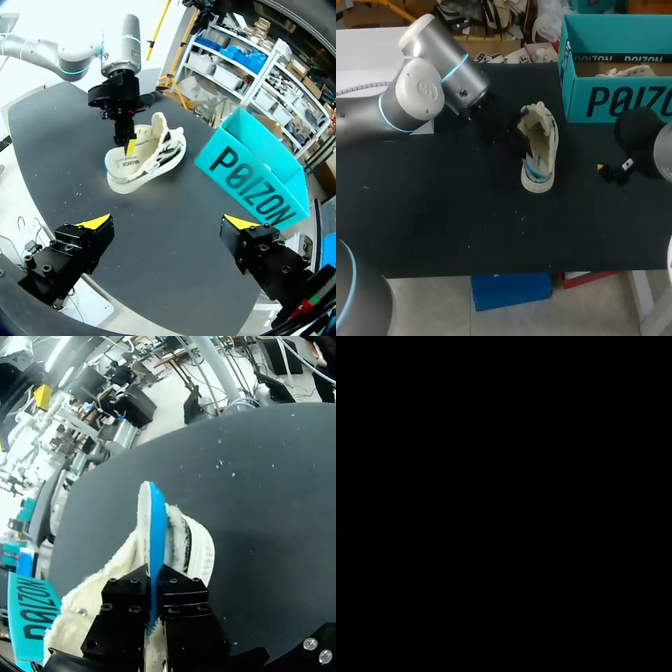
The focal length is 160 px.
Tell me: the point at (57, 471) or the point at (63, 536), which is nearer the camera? The point at (63, 536).
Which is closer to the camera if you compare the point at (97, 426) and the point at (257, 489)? The point at (257, 489).
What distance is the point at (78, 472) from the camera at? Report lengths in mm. 2695 millimeters.
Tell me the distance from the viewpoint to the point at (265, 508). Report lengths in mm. 133 millimeters.
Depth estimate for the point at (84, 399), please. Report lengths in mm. 1603 millimeters.
